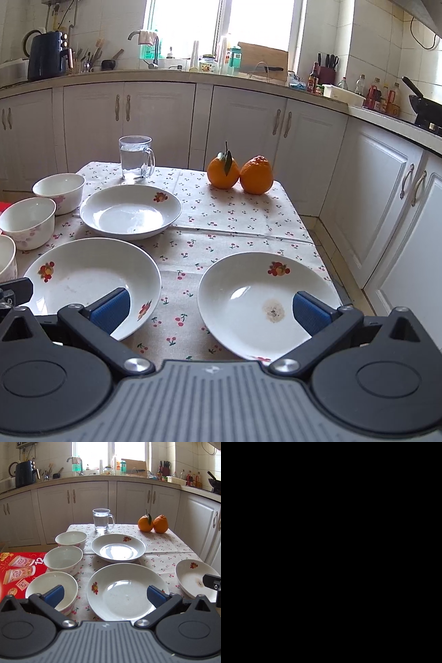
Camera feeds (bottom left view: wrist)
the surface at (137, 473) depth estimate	141 centimetres
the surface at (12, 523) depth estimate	119 centimetres
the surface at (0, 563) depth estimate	39 centimetres
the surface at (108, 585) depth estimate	30 centimetres
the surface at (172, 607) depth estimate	7 centimetres
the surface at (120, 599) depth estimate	27 centimetres
